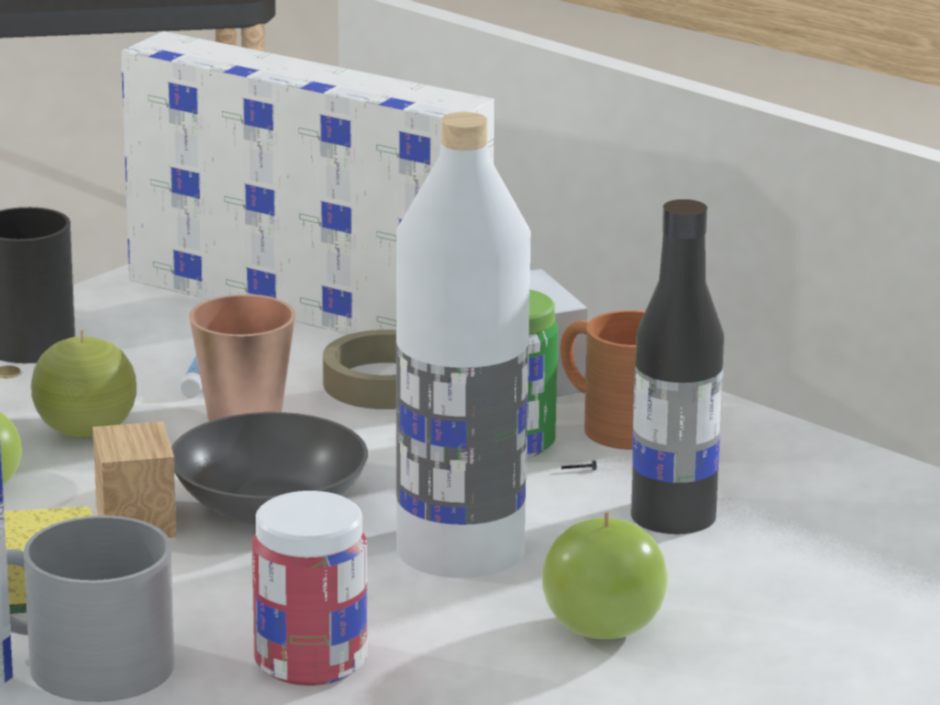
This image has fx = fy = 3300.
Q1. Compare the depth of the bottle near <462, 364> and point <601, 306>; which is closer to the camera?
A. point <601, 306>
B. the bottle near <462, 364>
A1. B

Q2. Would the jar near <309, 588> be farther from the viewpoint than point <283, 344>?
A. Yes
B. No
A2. B

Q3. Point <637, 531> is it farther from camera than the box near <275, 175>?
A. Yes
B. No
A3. B

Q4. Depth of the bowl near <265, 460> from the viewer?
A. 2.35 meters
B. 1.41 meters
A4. A

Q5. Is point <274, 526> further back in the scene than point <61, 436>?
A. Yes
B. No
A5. B

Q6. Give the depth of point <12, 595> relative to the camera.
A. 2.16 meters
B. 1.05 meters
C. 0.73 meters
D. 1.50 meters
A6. A

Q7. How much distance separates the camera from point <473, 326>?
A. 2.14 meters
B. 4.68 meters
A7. A

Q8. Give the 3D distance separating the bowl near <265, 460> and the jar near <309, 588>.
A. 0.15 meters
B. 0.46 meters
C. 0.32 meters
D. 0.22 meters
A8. C

